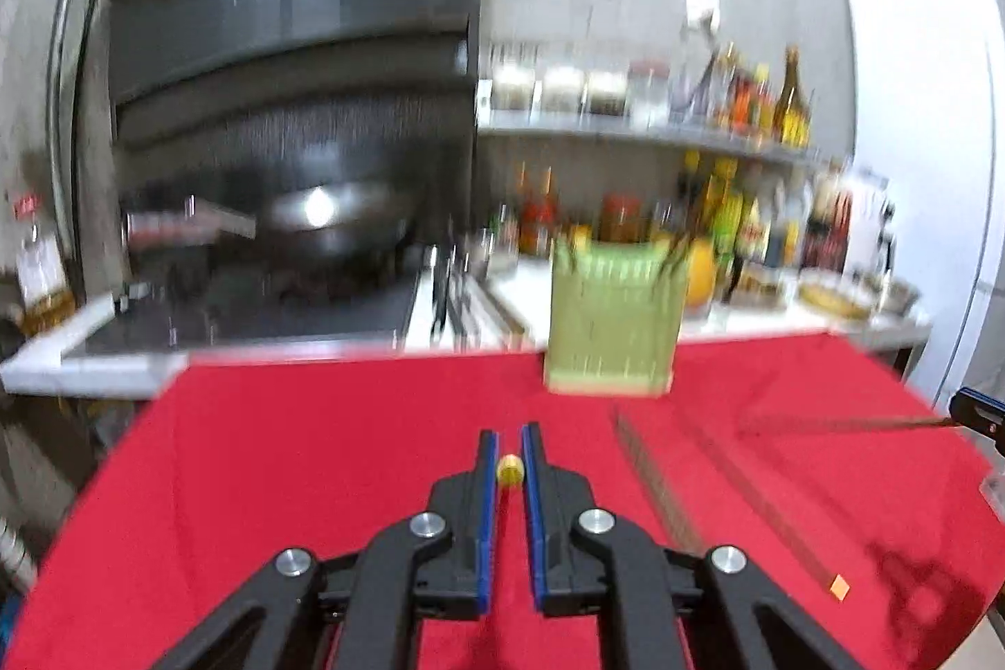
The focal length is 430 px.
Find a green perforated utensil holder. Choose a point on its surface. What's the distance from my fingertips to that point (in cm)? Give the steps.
Where the fingertips would meet: at (503, 450), depth ~ 13.1 cm
Green perforated utensil holder: at (619, 302), depth ~ 39.6 cm
Ahead = object depth - fingertip depth = 39.6 - 13.1 = 26.5 cm
Right of the fingertips ~ 10.9 cm
Down from the fingertips ~ -7.0 cm
Total distance = sqrt(ahead**2 + right**2 + down**2) = sqrt(26.5**2 + 10.9**2 + (-7.0)**2) = 29.5 cm
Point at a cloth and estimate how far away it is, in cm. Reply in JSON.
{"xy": [242, 464], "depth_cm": 31.5}
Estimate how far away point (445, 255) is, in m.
0.81
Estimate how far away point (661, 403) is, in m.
0.41
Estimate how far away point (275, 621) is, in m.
0.05
